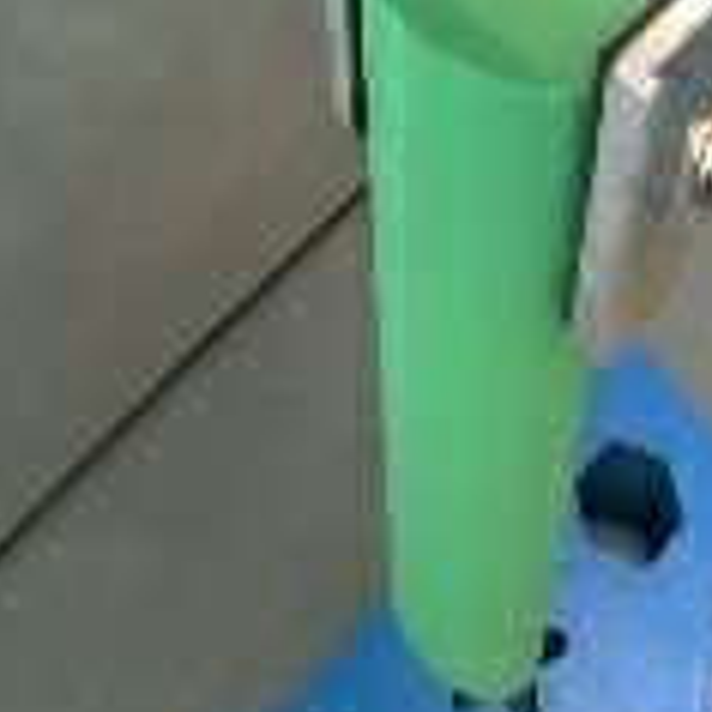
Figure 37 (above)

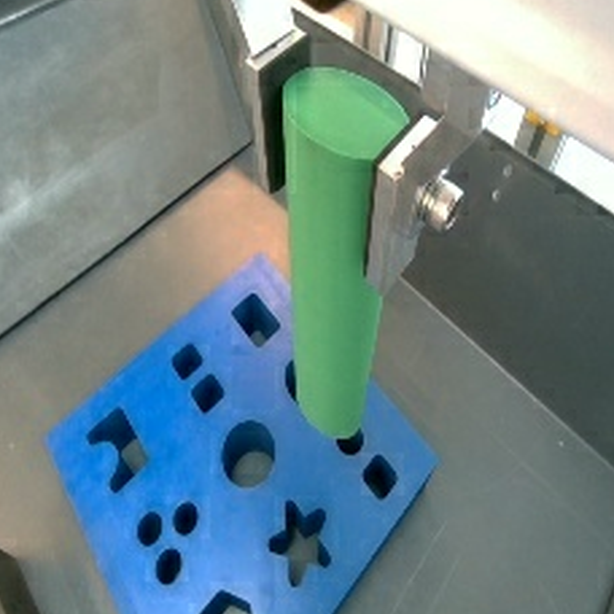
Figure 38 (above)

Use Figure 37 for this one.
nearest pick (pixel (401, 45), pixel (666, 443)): pixel (401, 45)
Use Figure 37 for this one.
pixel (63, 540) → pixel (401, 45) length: 35 centimeters
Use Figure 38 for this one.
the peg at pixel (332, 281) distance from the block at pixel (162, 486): 24 centimeters
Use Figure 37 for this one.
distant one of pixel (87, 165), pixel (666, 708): pixel (87, 165)
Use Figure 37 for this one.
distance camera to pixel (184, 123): 46 centimeters
